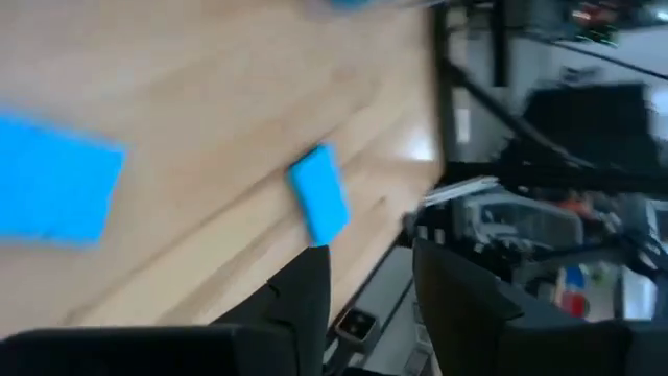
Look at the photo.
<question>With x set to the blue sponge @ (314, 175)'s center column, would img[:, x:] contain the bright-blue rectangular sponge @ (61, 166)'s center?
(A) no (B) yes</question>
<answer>(A) no</answer>
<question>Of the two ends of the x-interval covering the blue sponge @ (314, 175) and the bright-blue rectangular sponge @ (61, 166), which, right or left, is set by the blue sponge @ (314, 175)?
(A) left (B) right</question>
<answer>(B) right</answer>
